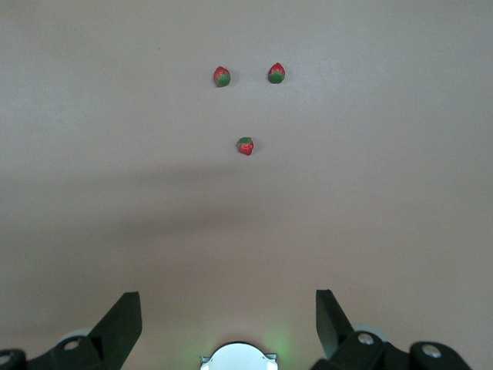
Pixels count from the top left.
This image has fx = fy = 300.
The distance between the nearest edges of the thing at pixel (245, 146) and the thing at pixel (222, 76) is 105 millimeters.
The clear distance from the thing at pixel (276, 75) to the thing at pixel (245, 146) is 114 millimeters.
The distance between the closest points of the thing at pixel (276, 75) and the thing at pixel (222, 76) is 73 millimeters.
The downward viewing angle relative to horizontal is 76°.
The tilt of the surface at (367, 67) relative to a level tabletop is 0°.
